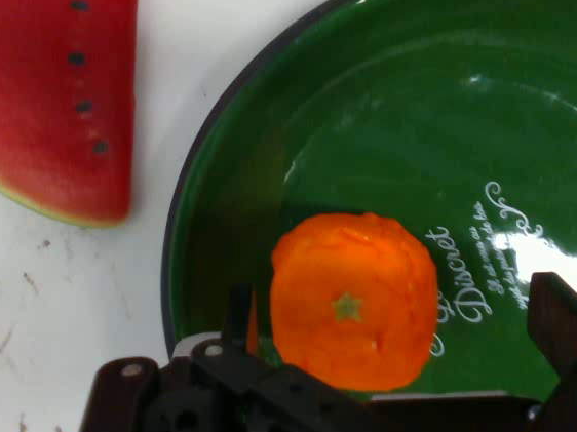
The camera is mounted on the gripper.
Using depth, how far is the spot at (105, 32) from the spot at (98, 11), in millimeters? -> 7 mm.
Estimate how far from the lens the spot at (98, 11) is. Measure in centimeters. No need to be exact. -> 23 cm.
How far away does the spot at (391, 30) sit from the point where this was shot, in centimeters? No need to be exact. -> 22 cm.
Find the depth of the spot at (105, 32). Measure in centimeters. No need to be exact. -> 23 cm.
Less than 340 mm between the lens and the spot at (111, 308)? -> Yep.
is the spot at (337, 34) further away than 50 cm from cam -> Nope.
